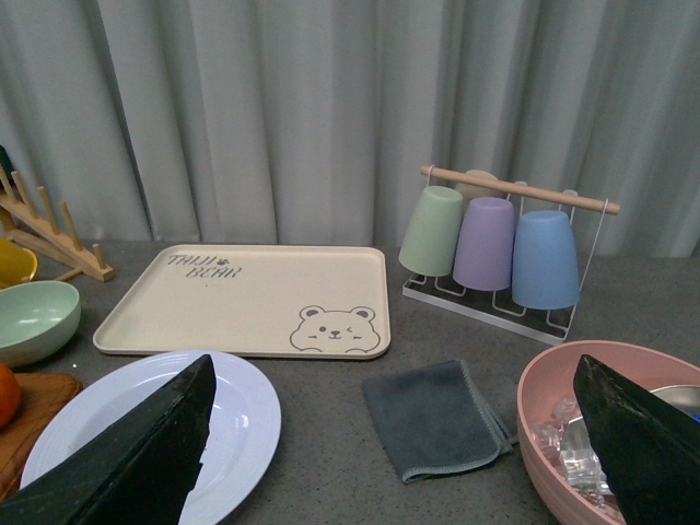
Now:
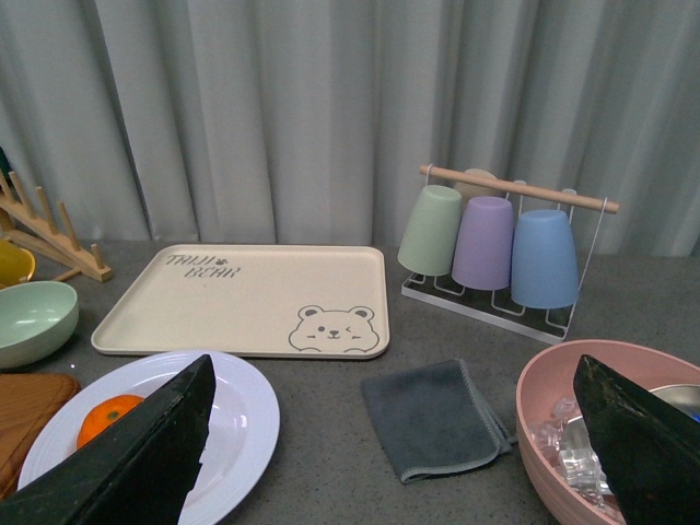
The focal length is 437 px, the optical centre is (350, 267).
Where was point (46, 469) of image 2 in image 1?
[48, 469]
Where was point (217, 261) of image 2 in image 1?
[218, 262]
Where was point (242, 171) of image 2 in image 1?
[243, 171]
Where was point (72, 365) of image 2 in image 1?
[74, 365]
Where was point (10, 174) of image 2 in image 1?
[12, 174]
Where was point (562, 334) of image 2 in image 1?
[563, 334]
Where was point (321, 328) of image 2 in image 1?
[322, 328]
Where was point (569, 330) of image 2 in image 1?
[569, 331]
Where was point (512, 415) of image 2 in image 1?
[513, 415]
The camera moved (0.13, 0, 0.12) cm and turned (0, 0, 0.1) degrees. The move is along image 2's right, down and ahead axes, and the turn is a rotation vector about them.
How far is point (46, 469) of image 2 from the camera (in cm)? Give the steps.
Match in image 1: (48, 469)
Lens distortion: small
Without the rotation = (48, 469) rotated by (0, 0, -0.1) degrees = (48, 470)
Shift in x = 48 - 46 = 2 px, too small to triangulate
Depth: about 37.2 cm
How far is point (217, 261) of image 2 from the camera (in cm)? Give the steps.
Match in image 1: (218, 262)
Lens distortion: small
Without the rotation = (218, 262) rotated by (0, 0, -0.1) degrees = (218, 262)
Shift in x = 218 - 217 = 1 px, too small to triangulate
Depth: about 74.4 cm
